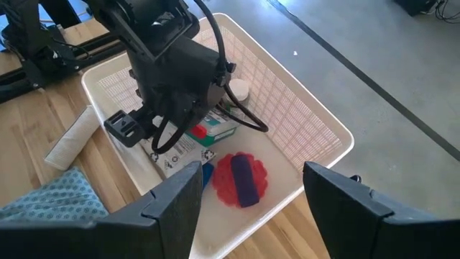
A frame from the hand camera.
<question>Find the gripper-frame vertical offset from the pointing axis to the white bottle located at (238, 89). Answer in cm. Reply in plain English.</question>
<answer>Go 4 centimetres down.</answer>
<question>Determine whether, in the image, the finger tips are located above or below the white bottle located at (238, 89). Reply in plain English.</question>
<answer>The finger tips appear below the white bottle located at (238, 89) in the image.</answer>
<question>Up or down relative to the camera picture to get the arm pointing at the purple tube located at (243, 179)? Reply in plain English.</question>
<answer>I'd say down.</answer>
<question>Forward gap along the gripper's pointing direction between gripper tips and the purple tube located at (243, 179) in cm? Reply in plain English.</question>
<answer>About 33 centimetres along the axis.</answer>
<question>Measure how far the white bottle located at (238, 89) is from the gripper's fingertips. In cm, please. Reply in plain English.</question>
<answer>Close to 42 centimetres.</answer>
